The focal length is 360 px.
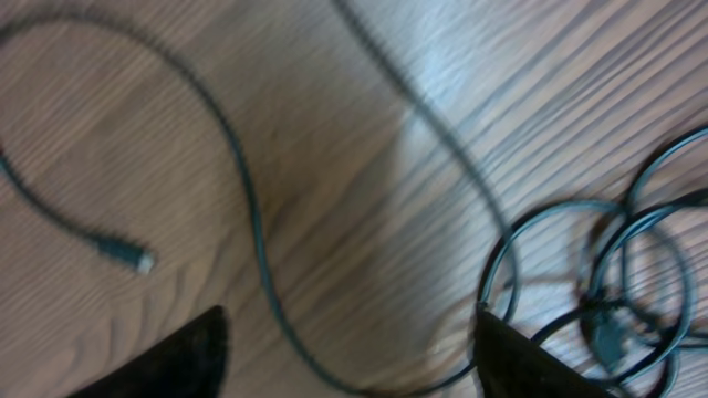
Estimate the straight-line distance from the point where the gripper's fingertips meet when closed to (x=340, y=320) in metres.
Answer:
0.123

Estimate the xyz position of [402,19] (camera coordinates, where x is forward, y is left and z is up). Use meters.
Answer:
(0.168, -0.022, 0.085)

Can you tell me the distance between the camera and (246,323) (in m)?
0.218

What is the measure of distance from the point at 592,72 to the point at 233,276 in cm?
21.5

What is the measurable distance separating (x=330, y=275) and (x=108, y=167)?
138mm

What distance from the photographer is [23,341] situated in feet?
0.773

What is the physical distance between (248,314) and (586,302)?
0.630 ft

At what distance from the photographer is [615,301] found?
19.0 cm

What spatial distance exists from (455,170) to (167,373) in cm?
15.4

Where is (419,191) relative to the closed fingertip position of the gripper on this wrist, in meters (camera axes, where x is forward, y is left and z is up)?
(0.093, -0.035, 0.038)

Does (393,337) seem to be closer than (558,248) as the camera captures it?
No

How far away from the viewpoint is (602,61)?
166mm

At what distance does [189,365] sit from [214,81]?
150mm

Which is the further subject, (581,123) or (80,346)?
(80,346)

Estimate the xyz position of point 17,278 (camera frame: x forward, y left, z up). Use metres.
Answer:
(0.223, 0.212, -0.049)

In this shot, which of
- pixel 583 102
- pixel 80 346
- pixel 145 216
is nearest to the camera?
pixel 583 102

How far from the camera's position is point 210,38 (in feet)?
0.581

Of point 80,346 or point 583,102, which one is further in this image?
point 80,346

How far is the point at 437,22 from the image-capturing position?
168 mm

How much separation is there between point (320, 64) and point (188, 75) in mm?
68

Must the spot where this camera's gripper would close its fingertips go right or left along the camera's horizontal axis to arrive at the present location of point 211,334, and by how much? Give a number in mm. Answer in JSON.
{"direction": "left", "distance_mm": 33}

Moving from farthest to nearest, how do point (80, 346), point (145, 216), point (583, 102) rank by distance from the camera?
point (80, 346) > point (145, 216) > point (583, 102)

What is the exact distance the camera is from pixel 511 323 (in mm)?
203

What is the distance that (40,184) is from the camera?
20.5 cm

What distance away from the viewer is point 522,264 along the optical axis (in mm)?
194

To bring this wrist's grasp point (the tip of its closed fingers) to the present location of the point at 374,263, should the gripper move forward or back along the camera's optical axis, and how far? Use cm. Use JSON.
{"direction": "forward", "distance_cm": 10.6}

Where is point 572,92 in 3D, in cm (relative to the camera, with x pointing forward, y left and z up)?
(17.0, -10.4, 5.1)
